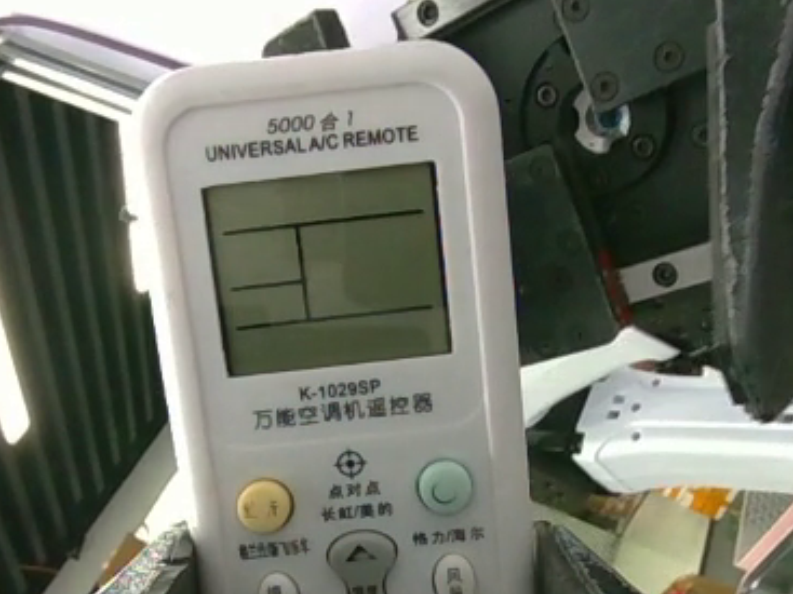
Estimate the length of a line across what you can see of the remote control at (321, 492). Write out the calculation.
Real span ≈ 4.6 cm
Opposite edges: (193, 504), (526, 474)
Span in the image = sqrt((526 - 193)^2 + (504 - 474)^2) = 334 px
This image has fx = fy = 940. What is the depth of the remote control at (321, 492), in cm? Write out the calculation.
Distance = focal length * real span / span in the image = 940 * 4.6 / 334 = 12.9 cm
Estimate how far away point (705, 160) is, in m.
0.217
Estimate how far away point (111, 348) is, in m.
4.155
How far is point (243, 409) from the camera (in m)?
0.126
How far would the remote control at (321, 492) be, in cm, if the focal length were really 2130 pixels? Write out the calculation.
Distance = focal length * real span / span in the image = 2130 * 4.6 / 334 = 29.3 cm
